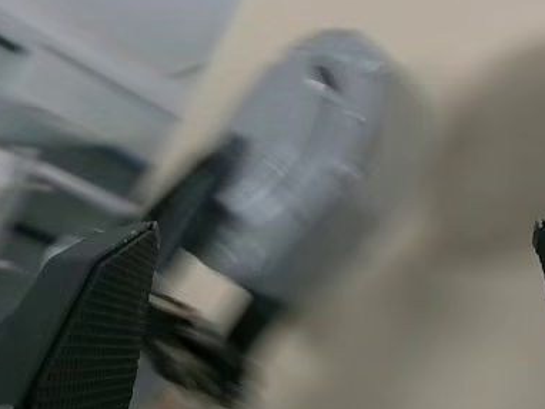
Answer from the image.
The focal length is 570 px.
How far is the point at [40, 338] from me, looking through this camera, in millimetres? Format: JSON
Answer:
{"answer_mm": 63}
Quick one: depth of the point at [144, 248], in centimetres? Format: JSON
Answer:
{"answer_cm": 9.5}
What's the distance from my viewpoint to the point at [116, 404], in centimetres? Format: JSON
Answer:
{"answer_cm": 8.3}
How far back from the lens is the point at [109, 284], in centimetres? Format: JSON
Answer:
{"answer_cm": 7.8}
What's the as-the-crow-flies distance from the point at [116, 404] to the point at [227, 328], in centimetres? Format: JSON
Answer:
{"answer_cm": 10.7}
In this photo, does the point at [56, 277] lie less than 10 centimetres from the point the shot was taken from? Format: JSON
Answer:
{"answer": true}
